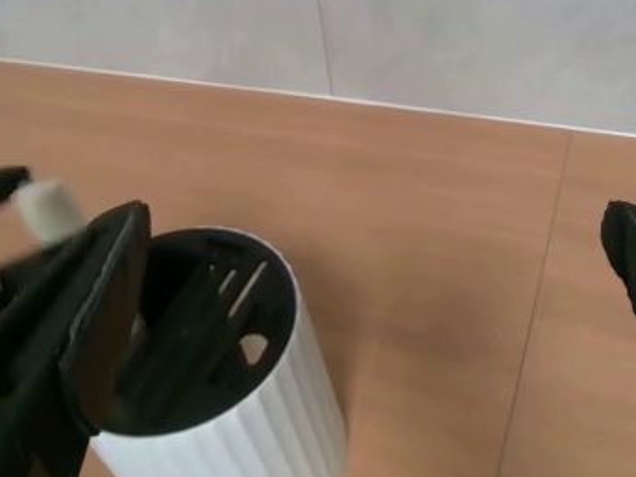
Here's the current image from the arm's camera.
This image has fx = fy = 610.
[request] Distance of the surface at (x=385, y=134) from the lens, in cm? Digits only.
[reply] 81.4
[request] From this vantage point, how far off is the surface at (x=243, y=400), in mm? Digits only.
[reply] 317
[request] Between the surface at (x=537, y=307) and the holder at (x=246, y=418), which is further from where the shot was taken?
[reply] surface at (x=537, y=307)
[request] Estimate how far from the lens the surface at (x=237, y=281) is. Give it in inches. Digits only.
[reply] 15.1
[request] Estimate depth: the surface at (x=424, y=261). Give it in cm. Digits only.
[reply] 64.1
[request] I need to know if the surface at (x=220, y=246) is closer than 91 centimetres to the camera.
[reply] yes
